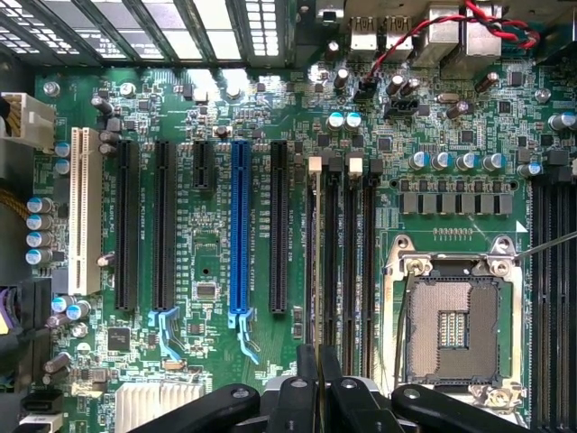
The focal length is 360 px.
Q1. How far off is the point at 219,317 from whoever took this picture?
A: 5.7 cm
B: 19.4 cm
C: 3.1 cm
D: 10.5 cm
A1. B

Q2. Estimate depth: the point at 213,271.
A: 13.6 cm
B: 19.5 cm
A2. B

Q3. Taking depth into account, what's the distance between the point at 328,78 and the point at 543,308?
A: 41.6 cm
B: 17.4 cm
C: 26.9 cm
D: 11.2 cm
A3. B

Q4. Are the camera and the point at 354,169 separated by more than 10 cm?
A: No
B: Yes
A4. B

